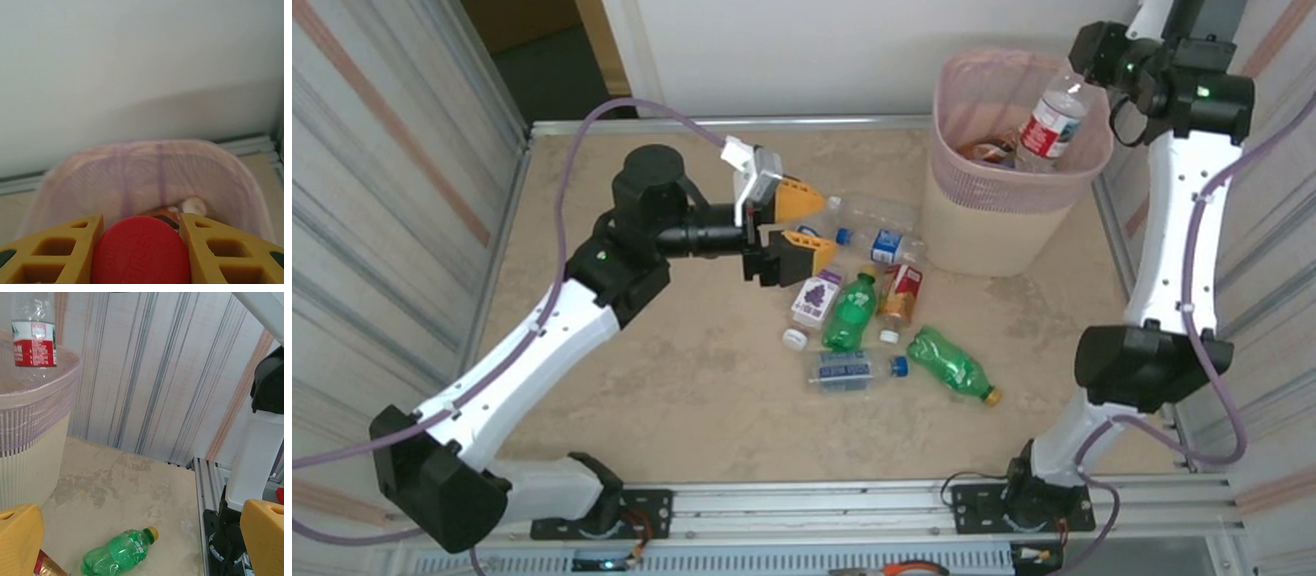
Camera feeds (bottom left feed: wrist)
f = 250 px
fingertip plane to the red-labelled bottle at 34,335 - 31 cm
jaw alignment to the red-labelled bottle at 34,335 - 15 cm to the left / 3 cm up
